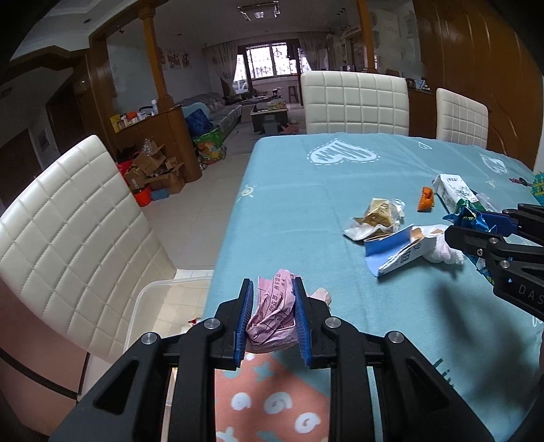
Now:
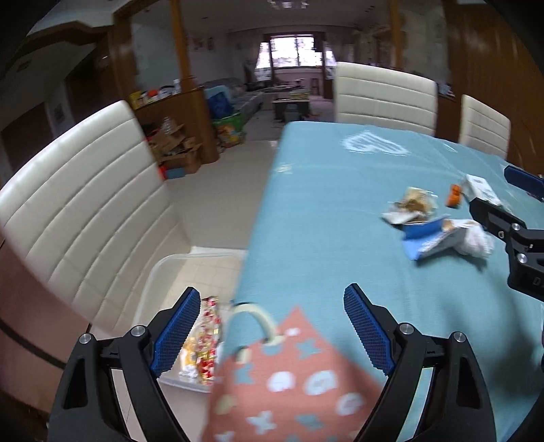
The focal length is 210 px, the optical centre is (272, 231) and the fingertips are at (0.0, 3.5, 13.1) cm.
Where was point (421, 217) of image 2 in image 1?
[383, 231]
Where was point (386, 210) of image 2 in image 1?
[348, 226]
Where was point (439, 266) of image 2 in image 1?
[405, 279]
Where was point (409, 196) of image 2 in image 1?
[372, 209]
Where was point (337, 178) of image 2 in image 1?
[299, 196]
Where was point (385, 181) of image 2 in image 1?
[350, 193]
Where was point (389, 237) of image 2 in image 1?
[350, 255]
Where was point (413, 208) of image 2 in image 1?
[376, 221]
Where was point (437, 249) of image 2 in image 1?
[401, 263]
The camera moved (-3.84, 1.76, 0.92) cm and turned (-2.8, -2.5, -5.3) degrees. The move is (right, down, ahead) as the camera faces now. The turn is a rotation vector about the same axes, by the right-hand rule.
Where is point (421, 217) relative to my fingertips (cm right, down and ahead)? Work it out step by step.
Match in image 1: (383, 231)
Lens distortion: too large to triangulate
Depth ≈ 19.8 cm
Right of the camera ≈ 17.4 cm
Down from the camera ≈ -1.6 cm
From the fingertips = (right, down, depth) − fingertips = (17.4, -1.6, 19.8) − (0.0, 3.5, 13.1) = (17.4, -5.1, 6.7) cm
Between the fingers? no
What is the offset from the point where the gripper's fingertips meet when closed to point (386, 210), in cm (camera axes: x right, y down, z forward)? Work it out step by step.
Match in image 1: (348, 226)
Lens distortion: too large to triangulate
Depth ≈ 24.6 cm
Right of the camera ≈ 15.1 cm
Down from the camera ≈ -2.7 cm
From the fingertips = (right, down, depth) − fingertips = (15.1, -2.7, 24.6) − (0.0, 3.5, 13.1) = (15.1, -6.2, 11.5) cm
Between the fingers? no
